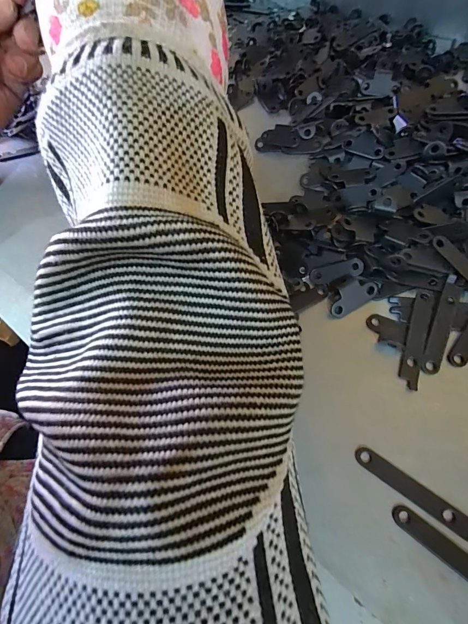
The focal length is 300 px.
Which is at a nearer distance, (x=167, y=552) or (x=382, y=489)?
(x=167, y=552)

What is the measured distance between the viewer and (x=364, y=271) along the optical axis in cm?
17.1

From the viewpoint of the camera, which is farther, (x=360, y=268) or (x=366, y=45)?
(x=366, y=45)

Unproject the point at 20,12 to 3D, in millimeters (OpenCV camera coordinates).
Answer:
(-152, -214, 217)

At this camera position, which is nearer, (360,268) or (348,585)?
(348,585)

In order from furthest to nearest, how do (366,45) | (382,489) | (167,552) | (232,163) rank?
1. (366,45)
2. (382,489)
3. (232,163)
4. (167,552)

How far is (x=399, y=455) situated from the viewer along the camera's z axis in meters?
0.139

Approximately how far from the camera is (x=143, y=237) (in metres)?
0.083

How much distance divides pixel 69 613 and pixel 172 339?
0.222 feet

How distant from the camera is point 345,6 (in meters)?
0.279

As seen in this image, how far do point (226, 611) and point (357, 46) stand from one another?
359 mm

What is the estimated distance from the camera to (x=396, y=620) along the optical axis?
118mm

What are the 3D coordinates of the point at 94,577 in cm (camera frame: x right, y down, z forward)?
(-3.2, 6.1, 7.0)

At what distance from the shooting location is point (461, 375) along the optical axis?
150mm

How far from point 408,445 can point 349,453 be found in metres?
0.027

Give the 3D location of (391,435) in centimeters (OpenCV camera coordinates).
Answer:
(7.5, 5.8, 14.4)

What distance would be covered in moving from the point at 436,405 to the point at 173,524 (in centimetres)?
13.5

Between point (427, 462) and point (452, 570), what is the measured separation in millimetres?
39

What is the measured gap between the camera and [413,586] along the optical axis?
12.2 centimetres

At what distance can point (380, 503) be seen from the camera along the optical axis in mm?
134

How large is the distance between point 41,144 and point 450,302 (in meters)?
0.200

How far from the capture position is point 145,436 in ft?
0.248

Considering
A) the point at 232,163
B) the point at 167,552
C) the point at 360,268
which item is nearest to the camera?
the point at 167,552
